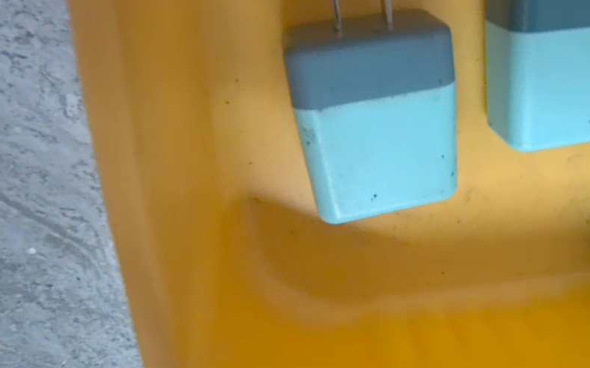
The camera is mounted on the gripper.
(1) What's the distance to point (255, 172) from the camera position?
Solution: It's 0.160 meters away.
(2) Does the camera see point (132, 124) from a shorter distance than point (465, 280)?
Solution: Yes
(3) I want to know how far point (280, 140) is from the camera.
Solution: I'd say 0.157 meters.
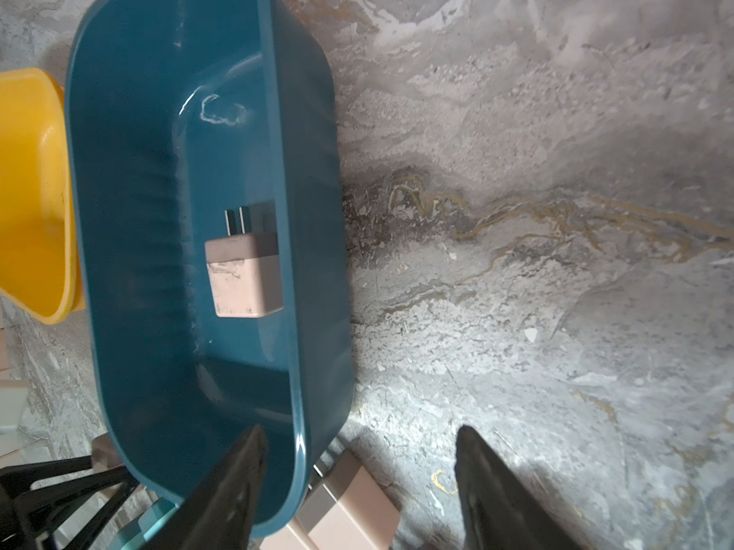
(4) What's the distance to point (585, 133) from the camera position?
Solution: It's 0.119 meters away.
(5) I want to know how far point (428, 270) is from the camera.
Solution: I'd say 0.153 meters.
